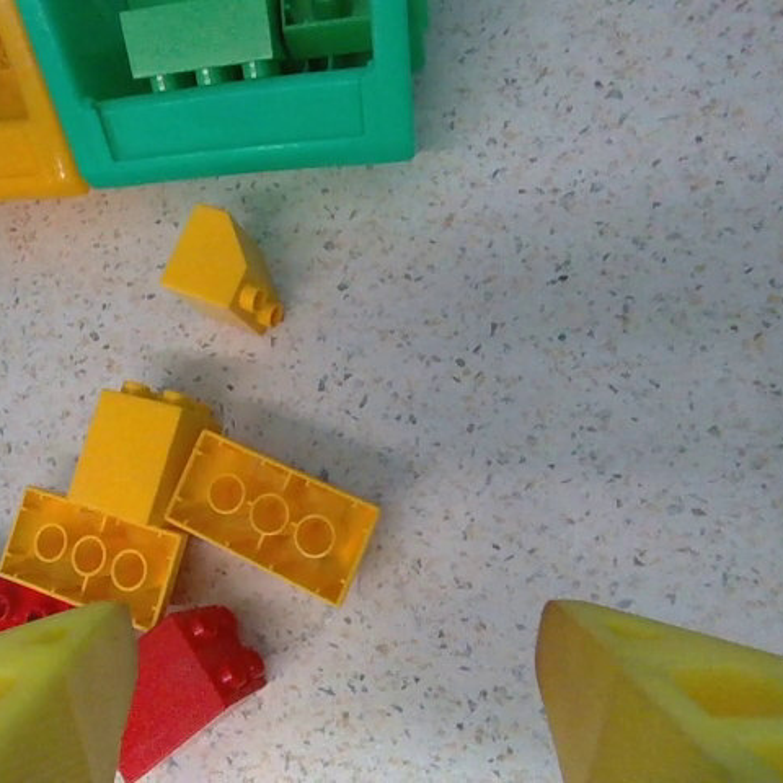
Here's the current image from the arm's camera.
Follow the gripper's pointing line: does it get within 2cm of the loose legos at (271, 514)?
no
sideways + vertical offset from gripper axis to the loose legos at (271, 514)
left: 19mm and down: 49mm
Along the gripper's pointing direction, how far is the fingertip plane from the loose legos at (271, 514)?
95mm
